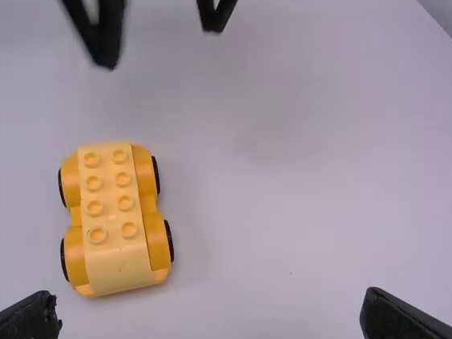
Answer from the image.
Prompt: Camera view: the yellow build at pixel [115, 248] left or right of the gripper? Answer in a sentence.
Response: For alignment with the yellow build at pixel [115, 248], the direction of travel is left.

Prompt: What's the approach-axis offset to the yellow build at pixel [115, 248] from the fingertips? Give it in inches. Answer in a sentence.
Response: Projected onto the approach axis, the distance from the fingertips to the yellow build at pixel [115, 248] comes to 2.4in.

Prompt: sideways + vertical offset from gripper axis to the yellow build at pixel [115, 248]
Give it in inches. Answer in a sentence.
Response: The sideways and vertical offset from the gripper's axis to the yellow build at pixel [115, 248] is 1.9in to the left and 0.9in down.

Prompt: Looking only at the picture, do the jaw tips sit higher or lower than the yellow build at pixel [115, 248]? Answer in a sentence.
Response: The jaw tips are lower in the picture.

